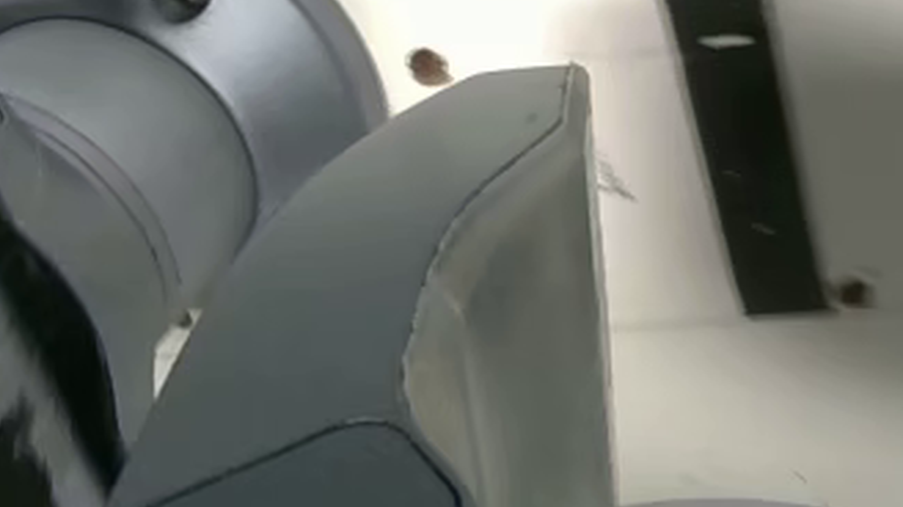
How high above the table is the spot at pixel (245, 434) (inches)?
around 5.7 in
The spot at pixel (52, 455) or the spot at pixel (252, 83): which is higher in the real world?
the spot at pixel (52, 455)
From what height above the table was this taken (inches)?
around 7.5 in
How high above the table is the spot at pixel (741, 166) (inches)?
around 0.0 in
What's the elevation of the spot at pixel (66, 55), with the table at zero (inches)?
around 1.4 in
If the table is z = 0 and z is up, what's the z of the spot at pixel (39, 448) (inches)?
around 3.8 in
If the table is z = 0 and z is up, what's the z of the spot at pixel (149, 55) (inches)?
around 1.0 in
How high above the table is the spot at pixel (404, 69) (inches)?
around 0.0 in
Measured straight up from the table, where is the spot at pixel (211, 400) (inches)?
around 5.6 in
